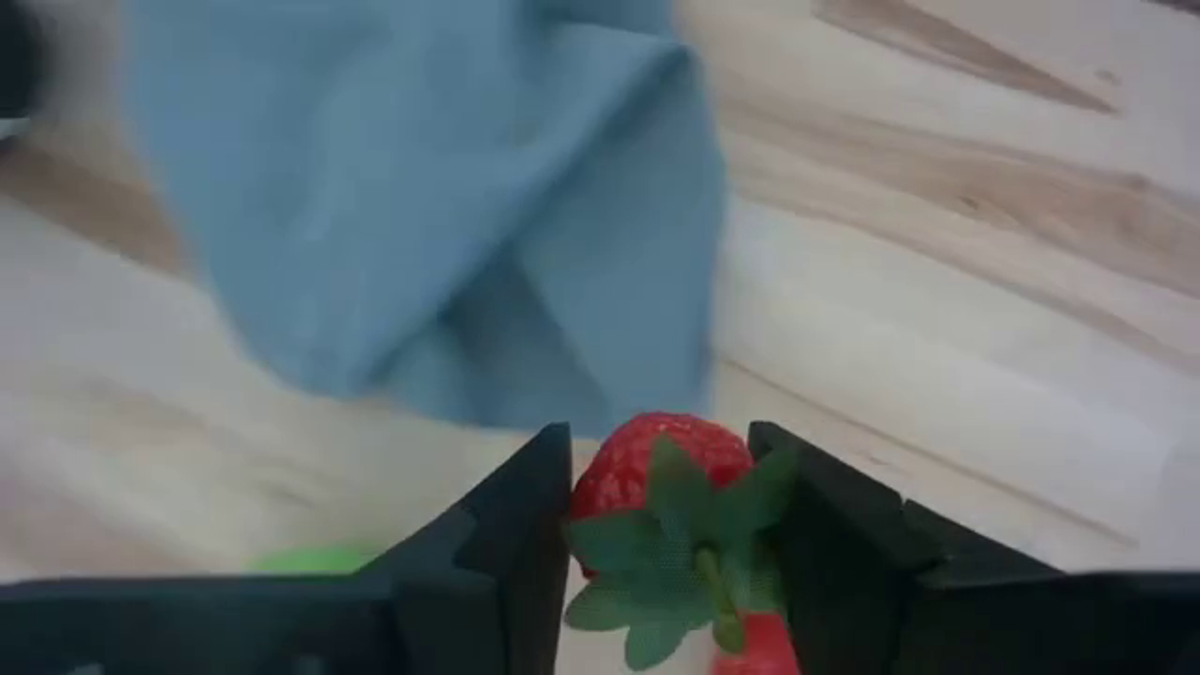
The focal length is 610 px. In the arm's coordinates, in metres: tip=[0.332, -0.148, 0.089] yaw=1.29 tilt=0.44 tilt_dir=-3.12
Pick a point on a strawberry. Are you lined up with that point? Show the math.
Strawberry: at (655, 492)
Spot straight below the gripper: (661, 445)
Gap right in the picture ≈ 0.000 m
Gap up in the picture ≈ -0.003 m
Picture right, in the arm's axes = (cos(yaw), sin(yaw)) = (cos(1.29), sin(1.29)) = (0.277, 0.961)
Picture up, in the arm's axes = (-sin(yaw), cos(yaw)) = (-0.961, 0.277)
Move = gap right × picture right + gap up × picture up = 0.000 × (0.277, 0.961) + (-0.003) × (-0.961, 0.277) = (0.003, -0.001) m
New position = tip + move = (0.332, -0.148) + (0.003, -0.001) = (0.335, -0.149) m
Length of the move = √(0.003² + (-0.001)²) = 0.003 m
Lined up (within 0.02 m)? 0.003 < 0.02, so yes
